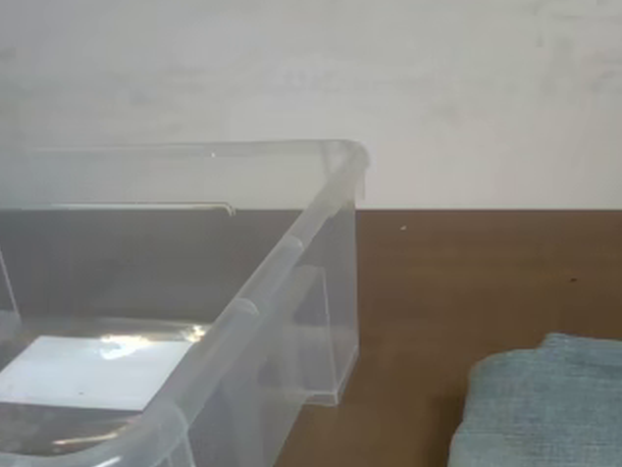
Find the real distance, not the image one, between the point at <93, 254> and the point at <613, 24>. Answer: 452 millimeters
How far is the point at <283, 38> from where the picture was taken? Answer: 607 millimeters
Say the depth of the point at <120, 285>. Answer: 492 millimeters
need distance the point at <326, 411> to the point at <283, 38> Answer: 366 millimeters
What's the camera's distance to the point at <93, 254>? Answer: 489 millimeters
Which is nearer in depth, the point at <101, 346> or the point at <326, 411>? Answer: the point at <326, 411>
depth from camera for the point at <613, 24> Answer: 513 millimeters
